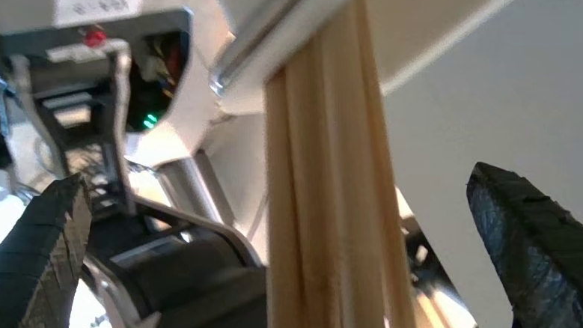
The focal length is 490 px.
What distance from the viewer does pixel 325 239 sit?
9.7 centimetres

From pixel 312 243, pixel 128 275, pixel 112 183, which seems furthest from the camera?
pixel 112 183

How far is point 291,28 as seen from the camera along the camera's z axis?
10.4cm

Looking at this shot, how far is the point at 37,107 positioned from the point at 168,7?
0.250m

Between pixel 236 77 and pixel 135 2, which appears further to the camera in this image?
pixel 135 2

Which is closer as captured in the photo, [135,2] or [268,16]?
[268,16]

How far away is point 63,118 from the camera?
2.376 ft

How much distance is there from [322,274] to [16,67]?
64.9 centimetres

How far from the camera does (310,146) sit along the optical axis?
0.103 m

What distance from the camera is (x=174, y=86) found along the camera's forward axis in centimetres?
79.8

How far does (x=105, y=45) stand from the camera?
0.609 metres

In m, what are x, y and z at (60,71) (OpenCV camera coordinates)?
(-0.321, -0.129, 0.655)

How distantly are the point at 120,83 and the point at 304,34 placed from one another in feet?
2.225

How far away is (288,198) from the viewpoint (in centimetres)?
10.4

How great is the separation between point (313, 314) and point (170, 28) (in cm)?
61.0

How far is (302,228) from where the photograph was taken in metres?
0.100

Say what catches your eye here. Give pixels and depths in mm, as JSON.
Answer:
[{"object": "thin light-brown wooden chopsticks", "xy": [331, 265], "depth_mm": 96}]

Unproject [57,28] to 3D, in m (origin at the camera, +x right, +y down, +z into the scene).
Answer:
(-0.265, -0.153, 0.536)
